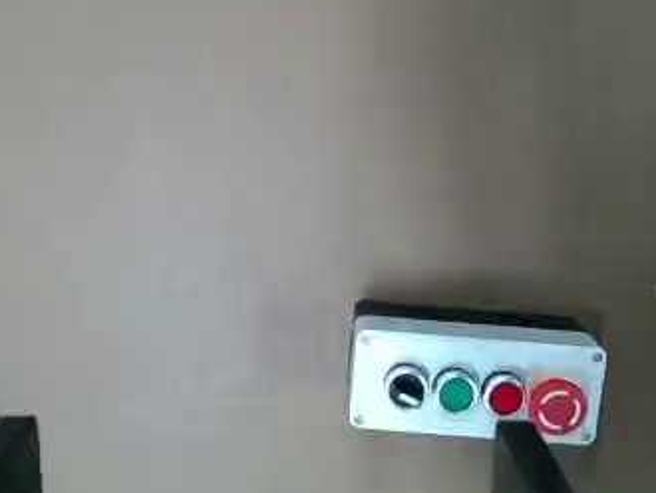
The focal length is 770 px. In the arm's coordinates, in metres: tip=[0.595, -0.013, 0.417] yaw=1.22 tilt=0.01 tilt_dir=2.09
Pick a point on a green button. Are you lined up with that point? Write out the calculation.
Green button: pixel (458, 394)
Going straight down, the gripper lands at: (307, 183)
Offset right in the image ≈ 0.100 m
Offset up in the image ≈ -0.134 m
Image right, in the arm's axes = (cos(yaw), sin(yaw)) = (cos(1.22), sin(1.22)) = (0.344, 0.939)
Image up, in the arm's axes = (-sin(yaw), cos(yaw)) = (-0.939, 0.344)
Move = offset right * image right + offset up * image up = 0.100 * (0.344, 0.939) + (-0.134) * (-0.939, 0.344) = (0.160, 0.048) m
Goal = tip + move = (0.595, -0.013) + (0.160, 0.048) = (0.755, 0.035) m
Length of the move = sqrt(0.160^2 + 0.048^2) = 0.167 m
Lined up (within 0.02 m)? 0.167 >= 0.02, so no
